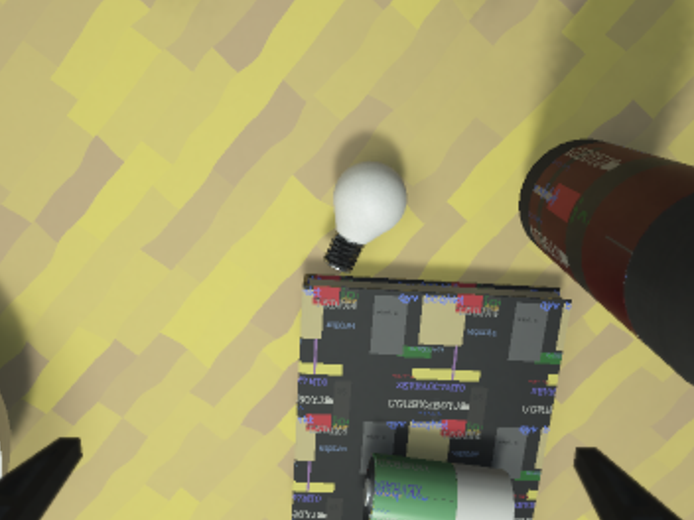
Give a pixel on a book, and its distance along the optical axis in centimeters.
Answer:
(416, 402), 27.3 centimeters

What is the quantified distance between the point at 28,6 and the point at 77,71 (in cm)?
2.9

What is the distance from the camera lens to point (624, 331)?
28.0 cm

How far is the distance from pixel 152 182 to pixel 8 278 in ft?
0.26

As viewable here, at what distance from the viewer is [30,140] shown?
0.821ft

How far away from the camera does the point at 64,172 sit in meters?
0.25

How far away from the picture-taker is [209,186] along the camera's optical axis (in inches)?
10.10

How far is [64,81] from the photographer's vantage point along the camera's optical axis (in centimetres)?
24.3

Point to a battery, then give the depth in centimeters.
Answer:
[438,501], 25.3 centimeters

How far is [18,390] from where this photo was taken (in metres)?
0.29

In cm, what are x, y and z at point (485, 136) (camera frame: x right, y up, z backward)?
(5.9, 5.3, -25.1)

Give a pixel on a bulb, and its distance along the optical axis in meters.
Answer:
[363, 209], 0.230 meters

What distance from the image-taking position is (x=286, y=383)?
11.26 inches

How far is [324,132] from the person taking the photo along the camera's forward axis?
25.0 cm

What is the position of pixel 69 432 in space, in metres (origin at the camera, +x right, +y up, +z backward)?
(-0.132, -0.082, -0.293)
